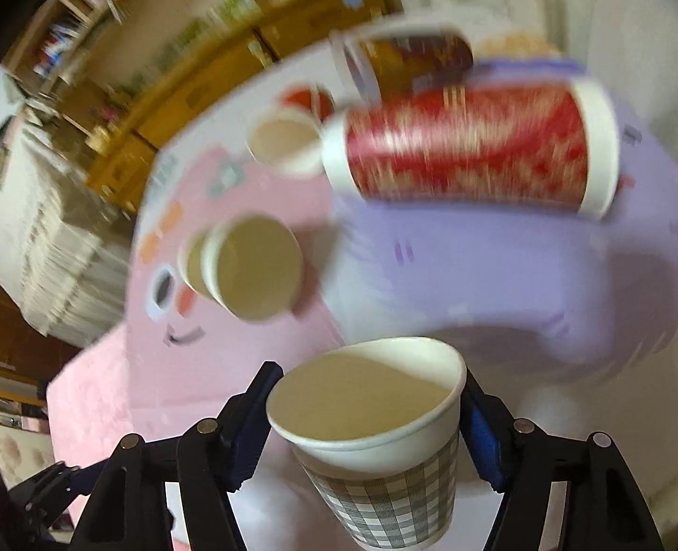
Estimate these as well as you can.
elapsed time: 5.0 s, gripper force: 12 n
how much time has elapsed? 5.0 seconds
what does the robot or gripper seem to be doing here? it seems to be picking up or moving a paper cup on a table.
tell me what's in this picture a black gripper is around a paper cup over a table with a pink and purple cartoon cover, with more cups lying around and wooden drawers in the background.
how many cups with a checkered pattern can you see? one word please one
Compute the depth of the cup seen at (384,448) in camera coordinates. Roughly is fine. 7 centimetres.
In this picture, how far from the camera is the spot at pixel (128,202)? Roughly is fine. 123 centimetres.
